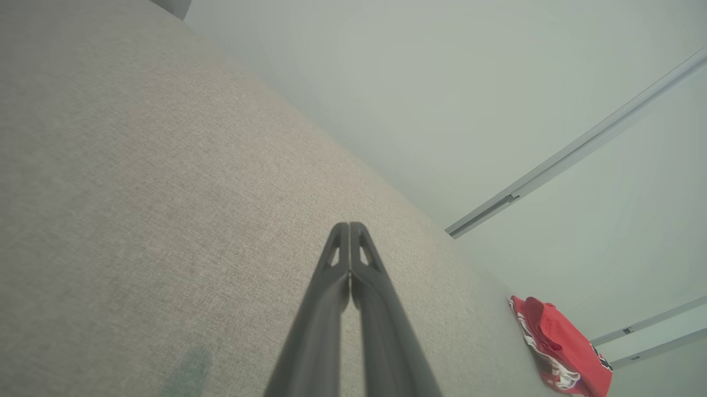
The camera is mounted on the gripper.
please estimate depth for pixel (417, 252)
Reply in plain English.
Answer: 38.4 cm, roughly.
whats closer to the camera pixel (336, 273) or pixel (502, 19)
Reply in plain English.
Answer: Pretty sure it's pixel (336, 273).
Kindly provide the distance between pixel (417, 252) and pixel (496, 353). Reply in plain English.
Answer: approx 17.2 cm
Is pixel (491, 184) or is pixel (496, 353) the farther one from the camera? Reply in plain English.
Answer: Pixel (491, 184), I'd say.
depth from camera for pixel (637, 338)
Reply in plain English.
Answer: Somewhere near 108.7 cm.
